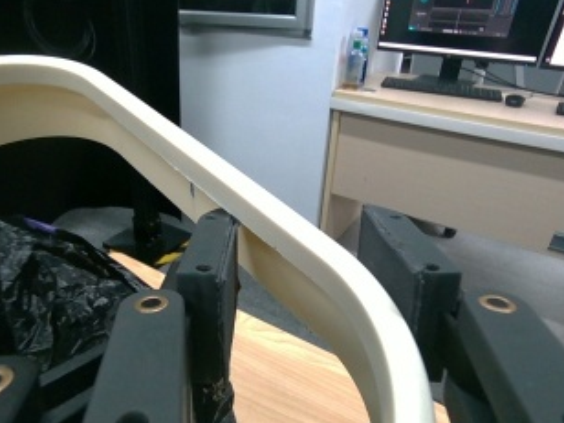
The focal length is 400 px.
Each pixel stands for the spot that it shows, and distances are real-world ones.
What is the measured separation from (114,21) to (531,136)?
1.40m

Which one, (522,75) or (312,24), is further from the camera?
(522,75)

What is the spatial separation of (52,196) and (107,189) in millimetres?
238

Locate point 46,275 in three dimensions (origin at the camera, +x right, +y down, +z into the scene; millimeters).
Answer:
(-127, 35, 208)

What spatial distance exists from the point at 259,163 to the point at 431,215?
2.402 feet

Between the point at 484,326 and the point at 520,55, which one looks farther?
the point at 520,55

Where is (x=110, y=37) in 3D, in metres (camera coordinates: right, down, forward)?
(-0.617, -0.628, 1.401)

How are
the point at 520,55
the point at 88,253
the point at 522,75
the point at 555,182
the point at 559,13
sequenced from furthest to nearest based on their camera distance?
the point at 522,75, the point at 520,55, the point at 559,13, the point at 555,182, the point at 88,253

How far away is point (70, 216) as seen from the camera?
74.77 inches

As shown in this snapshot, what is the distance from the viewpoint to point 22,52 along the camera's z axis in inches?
49.79

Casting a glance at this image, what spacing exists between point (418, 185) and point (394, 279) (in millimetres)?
1453

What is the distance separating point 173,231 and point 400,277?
1.85m

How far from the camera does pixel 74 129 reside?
143 millimetres

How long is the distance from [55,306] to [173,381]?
0.19 meters

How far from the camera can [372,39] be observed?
1631 millimetres

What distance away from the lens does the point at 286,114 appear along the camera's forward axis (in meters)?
1.57

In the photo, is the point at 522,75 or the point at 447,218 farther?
the point at 522,75

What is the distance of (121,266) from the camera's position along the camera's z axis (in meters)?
0.23

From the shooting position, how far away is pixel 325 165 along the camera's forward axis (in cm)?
158.4

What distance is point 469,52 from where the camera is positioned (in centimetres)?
152.9

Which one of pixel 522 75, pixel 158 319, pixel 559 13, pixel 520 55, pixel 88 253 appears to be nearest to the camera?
pixel 158 319

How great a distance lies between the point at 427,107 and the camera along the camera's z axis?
133.4 centimetres

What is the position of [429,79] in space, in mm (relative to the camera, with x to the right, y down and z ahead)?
(597, -536, 1638)
